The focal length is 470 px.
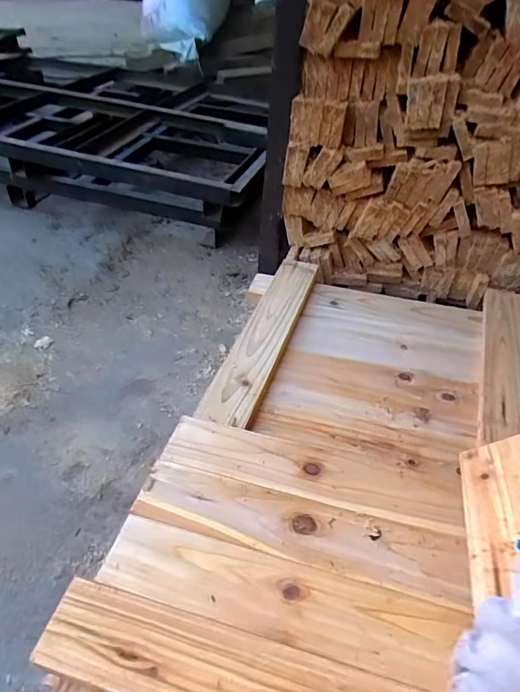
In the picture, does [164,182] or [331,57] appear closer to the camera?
[331,57]

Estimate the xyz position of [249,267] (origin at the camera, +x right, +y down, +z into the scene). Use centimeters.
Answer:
(-3.4, -24.9, 148.4)

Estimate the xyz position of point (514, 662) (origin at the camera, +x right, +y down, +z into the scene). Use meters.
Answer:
(0.167, 0.207, 0.308)

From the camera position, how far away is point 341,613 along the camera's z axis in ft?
1.391

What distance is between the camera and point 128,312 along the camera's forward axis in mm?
1258

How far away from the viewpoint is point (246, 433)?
585 mm

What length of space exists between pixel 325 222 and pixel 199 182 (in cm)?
54.0

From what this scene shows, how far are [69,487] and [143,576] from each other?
44.4cm

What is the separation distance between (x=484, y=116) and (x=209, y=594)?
2.780ft

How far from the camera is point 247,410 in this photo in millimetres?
643

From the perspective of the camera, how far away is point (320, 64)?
867mm

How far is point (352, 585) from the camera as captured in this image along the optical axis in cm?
44.3

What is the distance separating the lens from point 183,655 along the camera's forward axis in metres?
0.391

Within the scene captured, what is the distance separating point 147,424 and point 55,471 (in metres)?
0.185

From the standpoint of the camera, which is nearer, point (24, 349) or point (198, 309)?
point (24, 349)

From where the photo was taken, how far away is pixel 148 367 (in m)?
1.073

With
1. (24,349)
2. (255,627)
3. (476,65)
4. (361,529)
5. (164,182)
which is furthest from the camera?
(164,182)

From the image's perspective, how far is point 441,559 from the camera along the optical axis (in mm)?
466

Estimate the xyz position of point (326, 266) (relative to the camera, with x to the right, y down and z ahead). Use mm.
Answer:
(147, -177, 1044)

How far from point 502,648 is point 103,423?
786mm

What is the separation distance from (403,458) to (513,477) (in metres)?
0.165

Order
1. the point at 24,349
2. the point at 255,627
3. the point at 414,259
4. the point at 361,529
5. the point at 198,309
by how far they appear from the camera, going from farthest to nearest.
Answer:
the point at 198,309 → the point at 24,349 → the point at 414,259 → the point at 361,529 → the point at 255,627

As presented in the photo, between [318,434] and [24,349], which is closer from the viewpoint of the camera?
[318,434]
